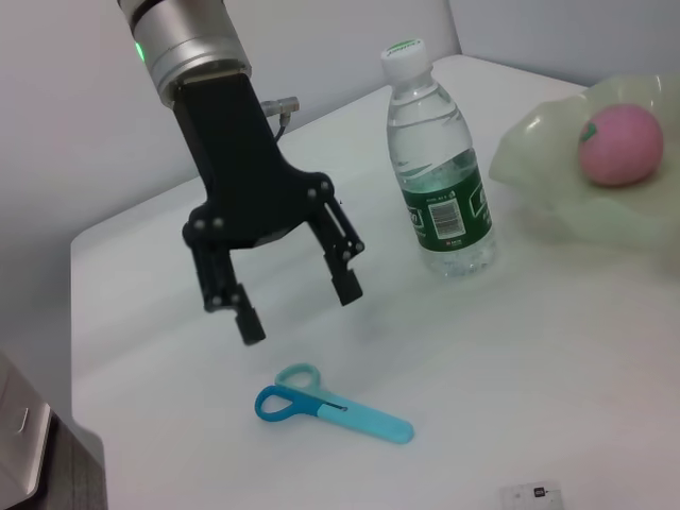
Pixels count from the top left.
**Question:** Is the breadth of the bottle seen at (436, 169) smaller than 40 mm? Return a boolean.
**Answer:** false

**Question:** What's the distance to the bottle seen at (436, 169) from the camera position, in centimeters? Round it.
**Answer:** 45 cm

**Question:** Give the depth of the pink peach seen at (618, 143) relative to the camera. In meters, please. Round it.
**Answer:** 0.50 m

